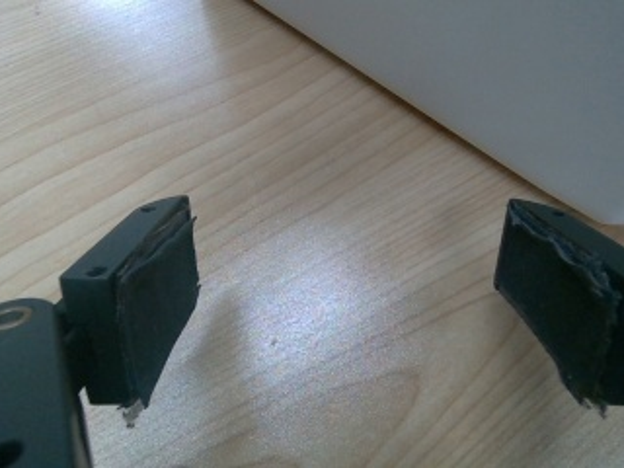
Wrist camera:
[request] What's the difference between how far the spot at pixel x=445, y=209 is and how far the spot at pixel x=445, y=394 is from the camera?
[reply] 2.6 cm.
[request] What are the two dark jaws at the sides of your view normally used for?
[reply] They are used to grip and hold objects.
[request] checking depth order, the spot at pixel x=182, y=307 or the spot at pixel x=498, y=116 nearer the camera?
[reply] The spot at pixel x=182, y=307.
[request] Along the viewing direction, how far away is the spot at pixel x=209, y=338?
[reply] 11.5 cm.
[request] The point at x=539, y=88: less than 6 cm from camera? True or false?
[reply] False.
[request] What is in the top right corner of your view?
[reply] A plain grey, flat-sided panel or wall
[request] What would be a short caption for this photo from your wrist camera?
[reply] Open gripper above a wood-grain surface
